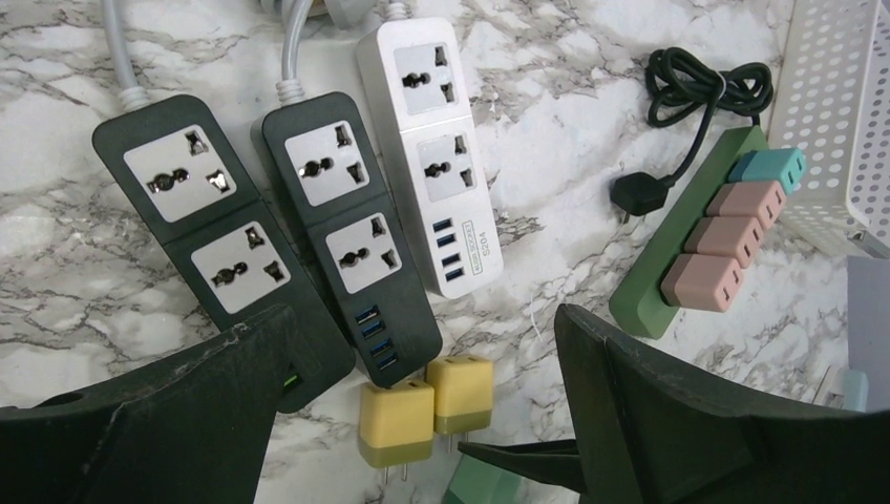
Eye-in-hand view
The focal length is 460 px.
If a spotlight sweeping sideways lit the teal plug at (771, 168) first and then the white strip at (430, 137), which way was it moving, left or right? left
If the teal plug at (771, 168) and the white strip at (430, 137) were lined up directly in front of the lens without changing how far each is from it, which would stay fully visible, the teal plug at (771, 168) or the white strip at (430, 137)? the white strip
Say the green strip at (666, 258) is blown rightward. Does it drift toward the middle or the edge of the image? the edge
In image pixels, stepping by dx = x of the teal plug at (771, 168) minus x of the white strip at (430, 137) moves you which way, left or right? right
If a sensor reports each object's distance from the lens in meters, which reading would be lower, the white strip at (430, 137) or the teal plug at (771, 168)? the white strip
